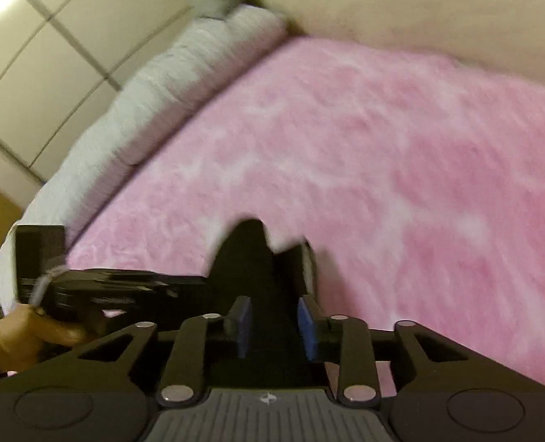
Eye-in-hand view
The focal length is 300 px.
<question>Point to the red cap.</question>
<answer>no red cap in this image</answer>
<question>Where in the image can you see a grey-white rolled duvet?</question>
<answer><140, 107></answer>
